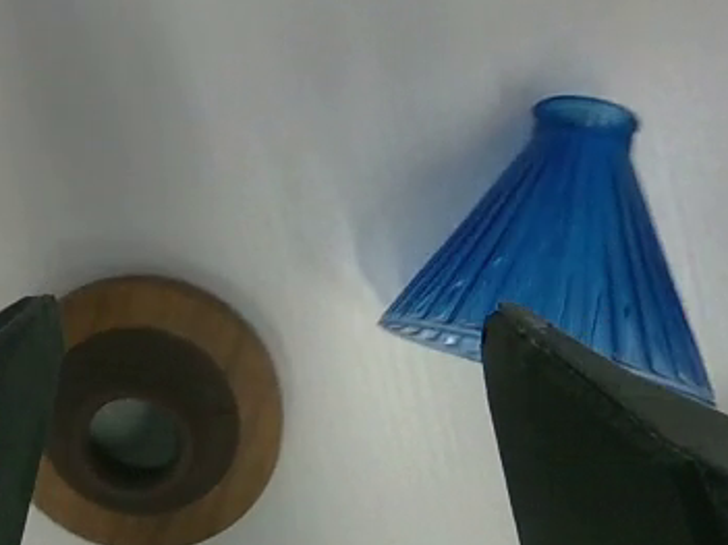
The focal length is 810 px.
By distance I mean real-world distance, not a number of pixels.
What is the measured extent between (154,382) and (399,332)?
0.083 m

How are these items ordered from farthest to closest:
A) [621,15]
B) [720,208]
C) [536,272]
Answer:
1. [720,208]
2. [621,15]
3. [536,272]

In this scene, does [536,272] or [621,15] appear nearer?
[536,272]

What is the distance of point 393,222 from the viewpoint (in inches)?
10.75

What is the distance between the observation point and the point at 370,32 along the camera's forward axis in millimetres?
255

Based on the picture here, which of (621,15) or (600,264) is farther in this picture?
(621,15)

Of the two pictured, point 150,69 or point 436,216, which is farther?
point 436,216

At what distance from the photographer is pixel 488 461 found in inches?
11.82

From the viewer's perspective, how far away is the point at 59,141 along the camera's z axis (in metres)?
0.255

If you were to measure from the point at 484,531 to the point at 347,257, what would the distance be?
11.5 centimetres

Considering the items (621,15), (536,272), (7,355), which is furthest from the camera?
(621,15)

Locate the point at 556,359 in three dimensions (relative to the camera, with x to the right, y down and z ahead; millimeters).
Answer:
(26, 12, 117)

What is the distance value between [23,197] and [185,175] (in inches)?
2.18

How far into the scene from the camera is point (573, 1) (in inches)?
10.17

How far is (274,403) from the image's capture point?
0.279 m

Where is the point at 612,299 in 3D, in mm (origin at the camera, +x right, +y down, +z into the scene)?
(69, 7, 238)

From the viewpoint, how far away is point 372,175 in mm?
268

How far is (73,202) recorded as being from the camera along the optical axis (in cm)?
26.1

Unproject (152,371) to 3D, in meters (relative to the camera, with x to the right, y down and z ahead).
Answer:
(-0.070, 0.033, 0.264)

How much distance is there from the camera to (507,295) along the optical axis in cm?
23.6

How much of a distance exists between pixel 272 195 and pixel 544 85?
0.094 metres

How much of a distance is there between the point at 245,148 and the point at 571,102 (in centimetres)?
10.4

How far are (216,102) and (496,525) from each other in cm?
18.2
